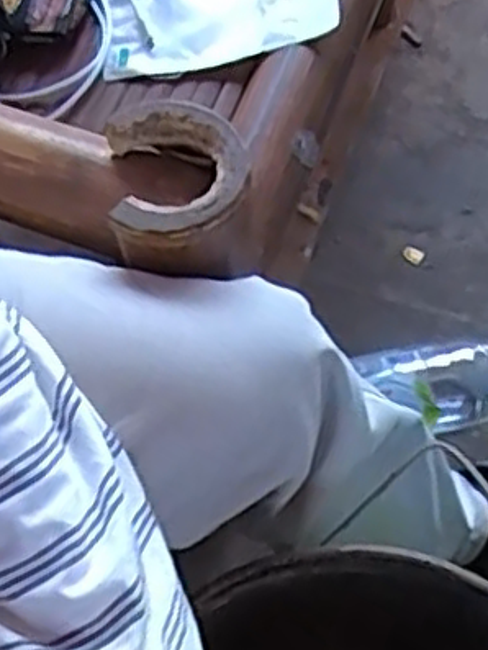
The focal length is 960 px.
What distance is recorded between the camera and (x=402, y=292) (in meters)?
1.021

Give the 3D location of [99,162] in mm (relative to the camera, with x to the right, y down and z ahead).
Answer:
(-80, -90, 525)

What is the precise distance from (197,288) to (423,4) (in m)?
0.810

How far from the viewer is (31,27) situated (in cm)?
74.6

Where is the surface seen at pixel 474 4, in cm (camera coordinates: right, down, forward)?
(29.1, -40.5, 118.5)

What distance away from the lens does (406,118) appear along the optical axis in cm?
111.9

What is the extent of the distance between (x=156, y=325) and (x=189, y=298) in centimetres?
2.7

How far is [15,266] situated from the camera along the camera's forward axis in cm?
47.9

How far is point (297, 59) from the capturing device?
2.321ft

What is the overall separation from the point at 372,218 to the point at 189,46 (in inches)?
14.59

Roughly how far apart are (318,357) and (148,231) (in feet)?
0.358

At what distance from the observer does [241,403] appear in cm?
48.5

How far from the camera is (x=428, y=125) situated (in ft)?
3.638

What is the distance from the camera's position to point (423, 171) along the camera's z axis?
3.546ft

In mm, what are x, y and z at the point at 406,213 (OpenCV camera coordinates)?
(179, -123, 1052)

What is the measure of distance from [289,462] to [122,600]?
14.1 centimetres

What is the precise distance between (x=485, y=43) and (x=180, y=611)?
90.7 centimetres

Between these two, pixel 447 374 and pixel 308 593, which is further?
pixel 447 374

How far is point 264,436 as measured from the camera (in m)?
0.497
